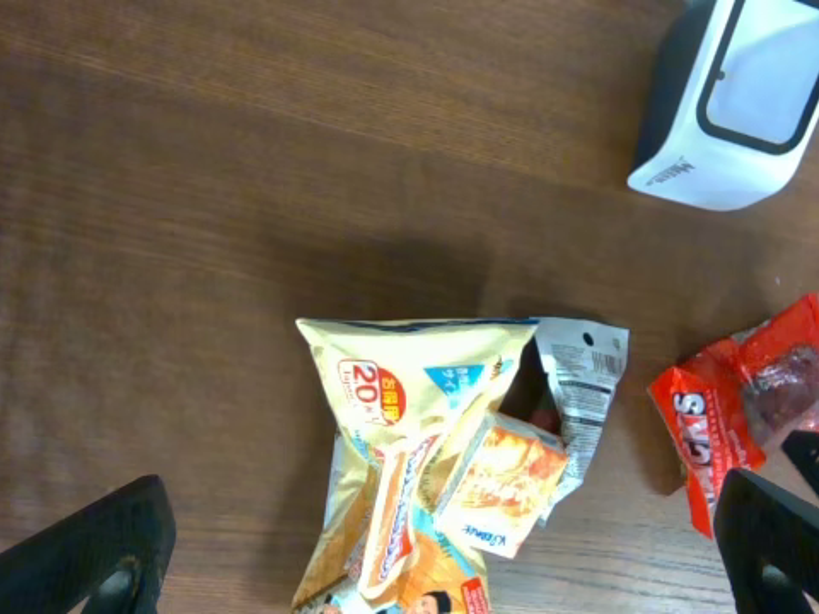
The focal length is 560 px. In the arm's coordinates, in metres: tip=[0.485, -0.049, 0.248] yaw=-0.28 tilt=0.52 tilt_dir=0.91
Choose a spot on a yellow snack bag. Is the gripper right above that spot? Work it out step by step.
Yellow snack bag: pixel (418, 374)
Where the gripper would land: (369, 384)
Error right in the picture ≈ 0.025 m
Error up in the picture ≈ 0.005 m
Picture right, in the arm's axes = (cos(yaw), sin(yaw)) = (cos(-0.28), sin(-0.28)) = (0.961, -0.276)
Picture up, in the arm's axes = (-sin(yaw), cos(yaw)) = (0.276, 0.961)
Move = error right × picture right + error up × picture up = 0.025 × (0.961, -0.276) + 0.005 × (0.276, 0.961) = (0.025, -0.002) m
New position = tip + move = (0.485, -0.049) + (0.025, -0.002) = (0.510, -0.051) m
Length of the move = √(0.025² + (-0.002)²) = 0.025 m
Lined up (within 0.02 m)? 0.025 ≥ 0.02, so no
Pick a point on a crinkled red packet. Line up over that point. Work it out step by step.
Crinkled red packet: pixel (756, 389)
Where the gripper would land: (369, 384)
Error right in the picture ≈ 0.244 m
Error up in the picture ≈ -0.009 m
Picture right, in the arm's axes = (cos(yaw), sin(yaw)) = (cos(-0.28), sin(-0.28)) = (0.961, -0.276)
Picture up, in the arm's axes = (-sin(yaw), cos(yaw)) = (0.276, 0.961)
Move = error right × picture right + error up × picture up = 0.244 × (0.961, -0.276) + (-0.009) × (0.276, 0.961) = (0.232, -0.076) m
New position = tip + move = (0.485, -0.049) + (0.232, -0.076) = (0.717, -0.125) m
Length of the move = √(0.232² + (-0.076)²) = 0.244 m
Lined up before the move (within 0.02 m)? 0.244 ≥ 0.02, so no
